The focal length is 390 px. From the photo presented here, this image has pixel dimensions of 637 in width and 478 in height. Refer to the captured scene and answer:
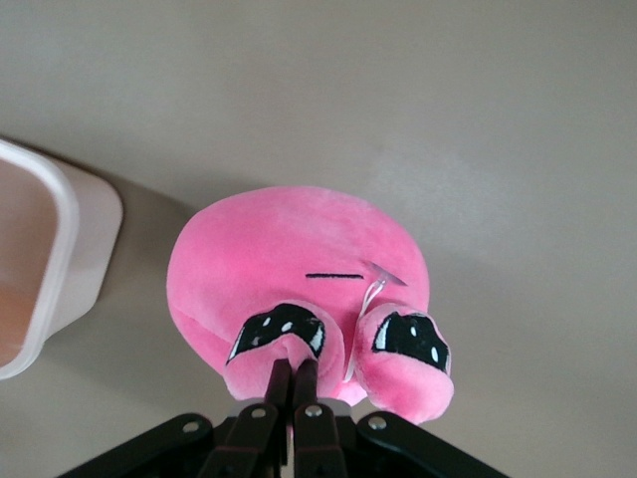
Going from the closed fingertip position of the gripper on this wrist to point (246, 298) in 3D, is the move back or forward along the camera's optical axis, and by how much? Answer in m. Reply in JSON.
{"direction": "forward", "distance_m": 0.044}

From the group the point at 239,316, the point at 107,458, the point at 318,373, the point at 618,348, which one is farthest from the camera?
the point at 618,348

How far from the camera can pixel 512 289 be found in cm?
48.9

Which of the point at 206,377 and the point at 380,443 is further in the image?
the point at 206,377

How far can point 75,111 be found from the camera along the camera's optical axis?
0.48m

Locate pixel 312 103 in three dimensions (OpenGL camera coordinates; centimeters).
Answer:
(-1.1, 16.9, -47.1)

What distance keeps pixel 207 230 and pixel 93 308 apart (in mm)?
383

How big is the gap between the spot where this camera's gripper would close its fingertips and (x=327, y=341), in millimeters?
22

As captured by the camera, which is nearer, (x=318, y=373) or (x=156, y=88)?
(x=318, y=373)

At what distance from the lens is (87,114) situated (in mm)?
485

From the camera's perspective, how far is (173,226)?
499 millimetres

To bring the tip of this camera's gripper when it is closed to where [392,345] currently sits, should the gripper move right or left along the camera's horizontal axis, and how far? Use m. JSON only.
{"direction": "right", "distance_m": 0.044}

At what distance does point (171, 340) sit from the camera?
0.52 metres

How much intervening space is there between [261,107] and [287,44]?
8.0 centimetres

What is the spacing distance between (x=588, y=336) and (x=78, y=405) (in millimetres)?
698

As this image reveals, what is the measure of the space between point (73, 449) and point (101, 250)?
0.32 metres

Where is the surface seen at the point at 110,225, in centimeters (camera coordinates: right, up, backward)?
(-25.3, 1.8, -46.1)

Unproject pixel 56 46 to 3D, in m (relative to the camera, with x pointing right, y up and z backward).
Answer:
(-0.330, 0.242, -0.476)

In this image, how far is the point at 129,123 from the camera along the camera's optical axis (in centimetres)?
48.4

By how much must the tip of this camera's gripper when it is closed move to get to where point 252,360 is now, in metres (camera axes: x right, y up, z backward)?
(-0.018, 0.008, 0.000)

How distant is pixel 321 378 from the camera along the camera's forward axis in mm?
160

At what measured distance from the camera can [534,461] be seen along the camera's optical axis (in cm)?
51.7

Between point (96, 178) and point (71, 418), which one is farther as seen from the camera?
point (71, 418)

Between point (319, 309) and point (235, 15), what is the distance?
423mm

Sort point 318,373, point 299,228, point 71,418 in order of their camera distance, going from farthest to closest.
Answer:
point 71,418 → point 299,228 → point 318,373

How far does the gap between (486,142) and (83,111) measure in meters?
0.51

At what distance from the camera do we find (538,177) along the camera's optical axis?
0.47 m
